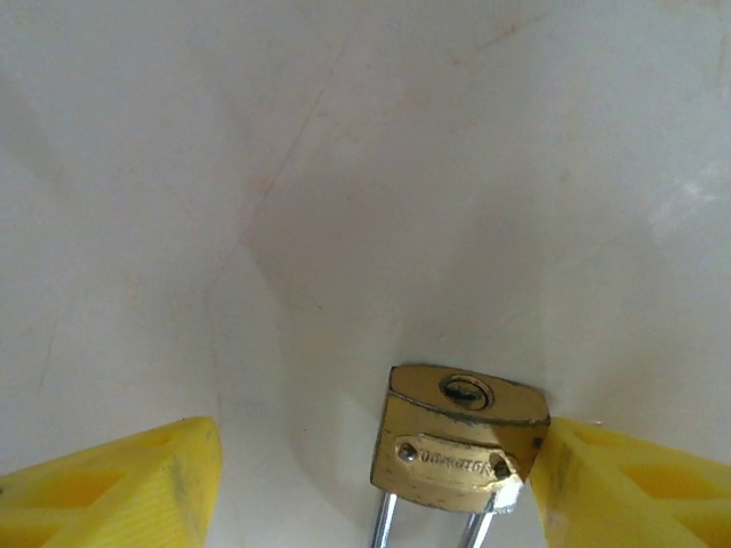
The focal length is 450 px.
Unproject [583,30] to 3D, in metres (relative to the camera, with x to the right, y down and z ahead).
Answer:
(0.030, -0.033, 0.061)

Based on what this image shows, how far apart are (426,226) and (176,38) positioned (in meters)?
0.050

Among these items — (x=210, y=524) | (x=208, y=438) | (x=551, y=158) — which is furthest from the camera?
(x=210, y=524)

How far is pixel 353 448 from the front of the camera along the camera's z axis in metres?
0.103

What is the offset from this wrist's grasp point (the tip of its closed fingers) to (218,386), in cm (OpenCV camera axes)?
(-3.5, -0.9, 0.8)

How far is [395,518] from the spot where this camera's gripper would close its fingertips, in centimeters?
3.2

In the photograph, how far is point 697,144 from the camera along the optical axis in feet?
0.211

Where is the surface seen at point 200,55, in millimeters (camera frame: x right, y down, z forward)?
(-26, -35, 71)

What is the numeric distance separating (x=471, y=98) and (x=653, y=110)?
1.01 inches

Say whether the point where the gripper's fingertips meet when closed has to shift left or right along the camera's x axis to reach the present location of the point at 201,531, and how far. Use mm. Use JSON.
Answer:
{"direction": "left", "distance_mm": 34}

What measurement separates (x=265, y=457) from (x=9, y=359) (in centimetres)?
6.8

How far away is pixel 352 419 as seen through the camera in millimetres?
99

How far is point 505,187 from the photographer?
7.2 centimetres

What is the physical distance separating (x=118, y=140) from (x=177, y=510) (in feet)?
0.215

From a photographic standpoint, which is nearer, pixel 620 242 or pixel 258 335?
pixel 620 242

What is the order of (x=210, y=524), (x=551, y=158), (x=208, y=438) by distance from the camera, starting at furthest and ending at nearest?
1. (x=210, y=524)
2. (x=208, y=438)
3. (x=551, y=158)

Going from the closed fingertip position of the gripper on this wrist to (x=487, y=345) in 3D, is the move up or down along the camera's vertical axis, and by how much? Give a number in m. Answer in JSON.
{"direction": "up", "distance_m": 0.021}

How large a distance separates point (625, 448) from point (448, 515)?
4.9cm

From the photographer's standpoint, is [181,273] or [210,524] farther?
[210,524]

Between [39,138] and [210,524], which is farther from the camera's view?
[210,524]

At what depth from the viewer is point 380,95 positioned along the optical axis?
2.70 inches

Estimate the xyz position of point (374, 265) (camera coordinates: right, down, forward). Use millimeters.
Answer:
(1, -1, 82)

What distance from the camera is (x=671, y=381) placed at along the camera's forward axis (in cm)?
8.2

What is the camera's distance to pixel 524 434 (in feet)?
0.256

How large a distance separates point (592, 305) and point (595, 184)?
2.2cm

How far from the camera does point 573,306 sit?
0.078 metres

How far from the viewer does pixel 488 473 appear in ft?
0.259
